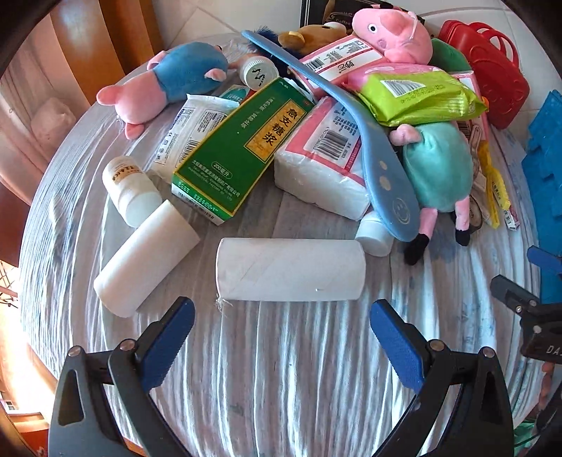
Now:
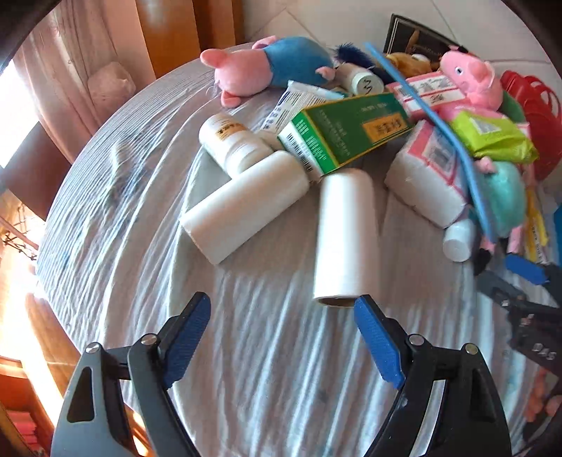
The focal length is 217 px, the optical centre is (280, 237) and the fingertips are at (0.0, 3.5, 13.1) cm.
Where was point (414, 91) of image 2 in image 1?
[314, 67]
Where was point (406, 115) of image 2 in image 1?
[305, 97]
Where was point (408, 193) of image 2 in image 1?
[301, 191]
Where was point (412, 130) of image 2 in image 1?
[306, 115]
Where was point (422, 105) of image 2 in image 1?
[317, 83]
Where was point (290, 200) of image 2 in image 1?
[183, 251]
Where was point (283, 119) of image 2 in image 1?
[172, 146]
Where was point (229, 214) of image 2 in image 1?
[130, 272]
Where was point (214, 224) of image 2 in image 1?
[120, 283]
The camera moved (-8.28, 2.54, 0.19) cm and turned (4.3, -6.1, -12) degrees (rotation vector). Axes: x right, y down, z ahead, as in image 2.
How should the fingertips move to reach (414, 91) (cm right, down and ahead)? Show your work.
Match in image 1: (314, 67)
Lens distortion: too large to triangulate
Depth ≈ 17.2 cm
Right of the camera ≈ 15.7 cm
Down from the camera ≈ -17.0 cm
From the fingertips = (right, down, depth) − fingertips = (15.7, -17.0, 17.2) − (0.0, 3.5, 13.1) = (15.7, -20.5, 4.1) cm
Between the fingers? no
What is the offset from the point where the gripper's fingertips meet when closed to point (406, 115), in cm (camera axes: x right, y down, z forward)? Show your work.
Match in image 1: (305, 97)
Lens distortion: too large to triangulate
Depth ≈ 20.1 cm
Right of the camera ≈ 15.5 cm
Down from the camera ≈ -15.0 cm
From the fingertips = (right, down, depth) − fingertips = (15.5, -15.0, 20.1) − (0.0, 3.5, 13.1) = (15.5, -18.5, 7.0) cm
Between the fingers? no
